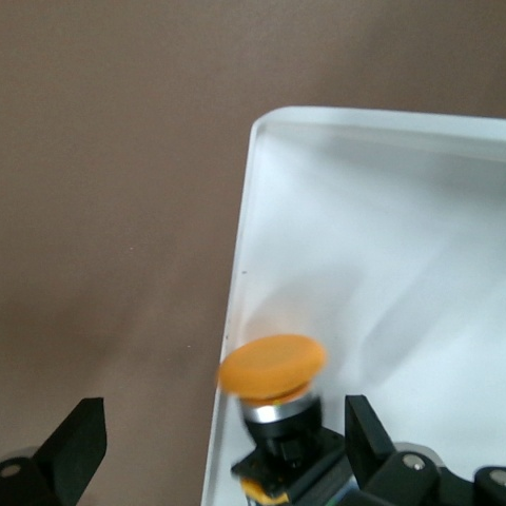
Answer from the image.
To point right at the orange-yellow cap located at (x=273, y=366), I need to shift 19 mm to the right and 18 mm up.
